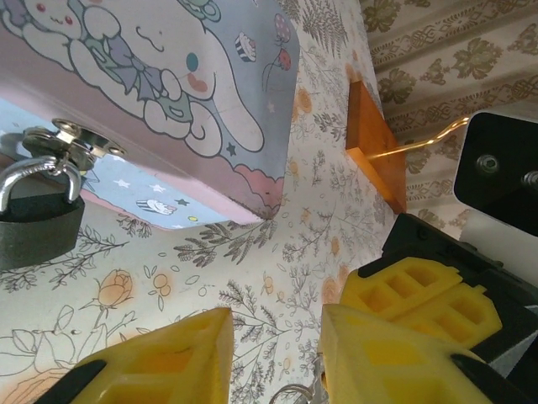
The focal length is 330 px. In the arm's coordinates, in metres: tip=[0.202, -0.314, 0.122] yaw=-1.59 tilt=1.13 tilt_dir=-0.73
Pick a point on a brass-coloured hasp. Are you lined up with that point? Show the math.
Brass-coloured hasp: at (80, 141)
Going straight down, the gripper lands at: (94, 317)
Offset right in the image ≈ -0.042 m
Offset up in the image ≈ 0.054 m
Image right, in the arm's axes = (cos(yaw), sin(yaw)) = (cos(-1.59), sin(-1.59)) = (-0.019, -1.000)
Image up, in the arm's axes = (-sin(yaw), cos(yaw)) = (1.000, -0.019)
Move = offset right × image right + offset up × image up = -0.042 × (-0.019, -1.000) + 0.054 × (1.000, -0.019) = (0.055, 0.041) m
New position = tip + move = (0.202, -0.314) + (0.055, 0.041) = (0.257, -0.273) m
Length of the move = √(0.055² + 0.041²) = 0.069 m
Lined up (within 0.02 m)? 0.069 ≥ 0.02, so no
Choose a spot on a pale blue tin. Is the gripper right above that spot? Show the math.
Pale blue tin: at (169, 76)
Going straight down, the gripper lands at: (94, 317)
Offset right in the image ≈ -0.024 m (measured parallel to the ground, though from here the point appears right of the landing spot)
Offset up in the image ≈ 0.084 m
Image right, in the arm's axes = (cos(yaw), sin(yaw)) = (cos(-1.59), sin(-1.59)) = (-0.019, -1.000)
Image up, in the arm's axes = (-sin(yaw), cos(yaw)) = (1.000, -0.019)
Move = offset right × image right + offset up × image up = -0.024 × (-0.019, -1.000) + 0.084 × (1.000, -0.019) = (0.084, 0.022) m
New position = tip + move = (0.202, -0.314) + (0.084, 0.022) = (0.286, -0.292) m
Length of the move = √(0.084² + 0.022²) = 0.087 m
Lined up (within 0.02 m)? 0.087 ≥ 0.02, so no
